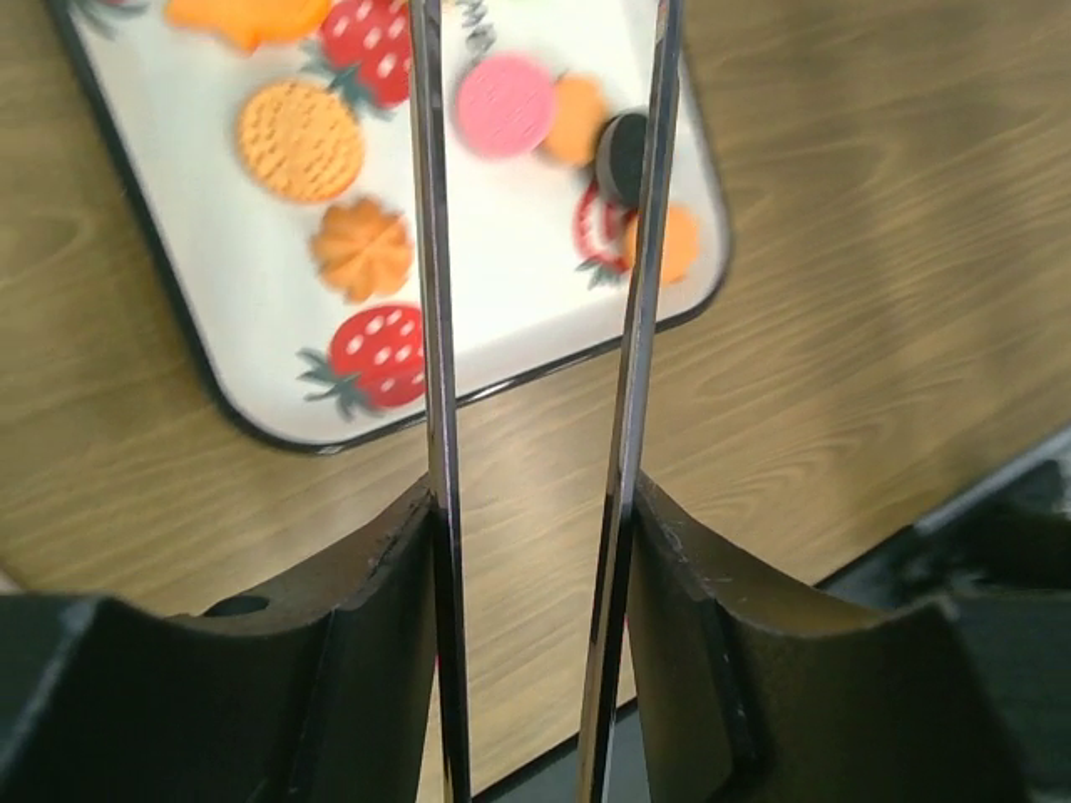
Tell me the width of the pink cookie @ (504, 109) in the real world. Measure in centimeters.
4.5 cm.
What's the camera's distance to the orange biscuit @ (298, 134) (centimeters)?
26.0 cm.
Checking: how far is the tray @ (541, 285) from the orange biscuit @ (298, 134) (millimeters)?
125 mm.
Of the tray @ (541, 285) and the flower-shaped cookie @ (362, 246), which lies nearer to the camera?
The flower-shaped cookie.
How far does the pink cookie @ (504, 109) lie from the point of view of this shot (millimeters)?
295 mm.
